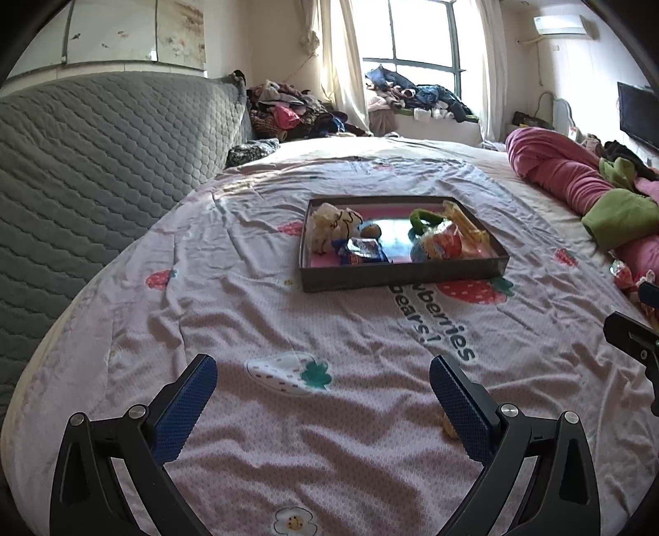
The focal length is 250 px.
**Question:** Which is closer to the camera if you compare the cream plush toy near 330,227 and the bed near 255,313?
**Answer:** The bed.

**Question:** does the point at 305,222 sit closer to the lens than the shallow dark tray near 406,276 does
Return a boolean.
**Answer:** false

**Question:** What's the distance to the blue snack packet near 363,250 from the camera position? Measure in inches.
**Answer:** The camera is 13.4 in from the blue snack packet near 363,250.

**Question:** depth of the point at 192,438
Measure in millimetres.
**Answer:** The point at 192,438 sits about 163 mm away.

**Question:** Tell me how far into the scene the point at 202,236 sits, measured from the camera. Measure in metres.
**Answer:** Roughly 0.460 m.

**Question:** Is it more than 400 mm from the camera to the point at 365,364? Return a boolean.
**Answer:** false

